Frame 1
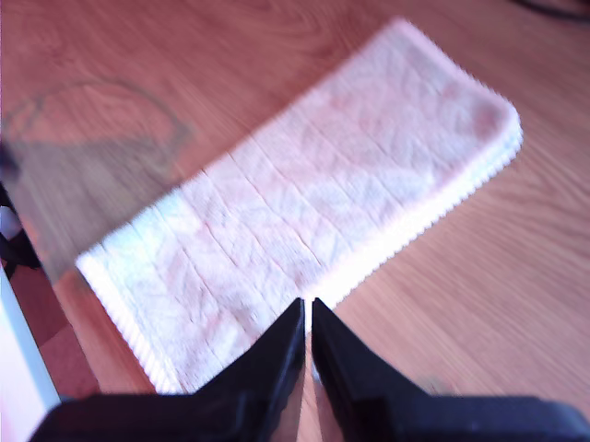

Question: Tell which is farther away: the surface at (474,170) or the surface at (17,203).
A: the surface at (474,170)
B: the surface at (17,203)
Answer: B

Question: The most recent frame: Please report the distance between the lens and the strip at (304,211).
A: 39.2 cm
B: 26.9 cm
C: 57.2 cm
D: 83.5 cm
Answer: B

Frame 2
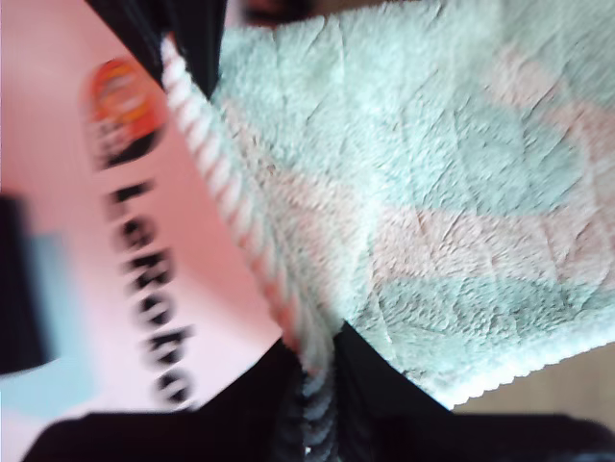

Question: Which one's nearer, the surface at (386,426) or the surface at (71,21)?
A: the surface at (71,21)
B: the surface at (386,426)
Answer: B

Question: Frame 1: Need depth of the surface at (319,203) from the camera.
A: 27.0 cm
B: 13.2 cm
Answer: A

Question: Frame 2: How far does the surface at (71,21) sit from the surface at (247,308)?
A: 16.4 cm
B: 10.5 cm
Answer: A

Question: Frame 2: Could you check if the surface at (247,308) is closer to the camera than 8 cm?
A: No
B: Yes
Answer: A

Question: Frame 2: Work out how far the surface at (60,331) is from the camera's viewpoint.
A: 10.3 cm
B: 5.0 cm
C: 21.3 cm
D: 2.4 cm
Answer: C

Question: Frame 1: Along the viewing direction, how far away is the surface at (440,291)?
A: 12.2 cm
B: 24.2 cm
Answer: B

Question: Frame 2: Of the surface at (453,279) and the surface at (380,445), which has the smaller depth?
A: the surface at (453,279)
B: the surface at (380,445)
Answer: B

